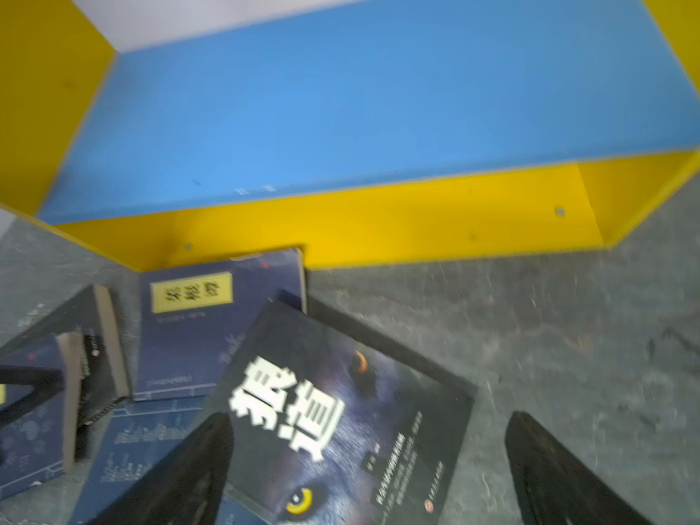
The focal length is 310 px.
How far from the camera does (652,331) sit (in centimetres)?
25.3

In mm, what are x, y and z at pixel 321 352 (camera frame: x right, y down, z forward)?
(-25, 78, 293)

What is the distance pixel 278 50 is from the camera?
28.6 centimetres

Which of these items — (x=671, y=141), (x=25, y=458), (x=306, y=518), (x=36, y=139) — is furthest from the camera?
(x=25, y=458)

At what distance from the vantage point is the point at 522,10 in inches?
9.21

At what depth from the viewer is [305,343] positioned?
0.297 metres

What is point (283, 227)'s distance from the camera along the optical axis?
1.225 ft

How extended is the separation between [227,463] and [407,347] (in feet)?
0.739

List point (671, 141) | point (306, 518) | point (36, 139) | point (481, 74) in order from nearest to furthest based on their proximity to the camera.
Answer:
point (671, 141)
point (481, 74)
point (306, 518)
point (36, 139)

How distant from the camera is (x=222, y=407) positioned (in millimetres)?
281

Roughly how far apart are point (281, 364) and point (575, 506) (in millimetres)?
257

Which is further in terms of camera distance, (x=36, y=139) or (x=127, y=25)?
(x=127, y=25)

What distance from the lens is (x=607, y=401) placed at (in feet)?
0.799

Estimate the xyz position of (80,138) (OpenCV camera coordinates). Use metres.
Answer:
(-0.253, -0.110, 0.304)

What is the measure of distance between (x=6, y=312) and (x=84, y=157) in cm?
31.2

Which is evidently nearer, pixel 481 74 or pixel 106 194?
pixel 481 74

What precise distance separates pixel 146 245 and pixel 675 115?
48.4cm

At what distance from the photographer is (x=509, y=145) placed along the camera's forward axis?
0.191 metres

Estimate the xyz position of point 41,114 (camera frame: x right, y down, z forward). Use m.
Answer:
(-0.267, -0.121, 0.281)

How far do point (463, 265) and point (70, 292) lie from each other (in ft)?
1.651

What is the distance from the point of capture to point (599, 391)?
247 mm

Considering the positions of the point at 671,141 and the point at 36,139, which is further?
the point at 36,139

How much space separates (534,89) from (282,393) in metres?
0.300
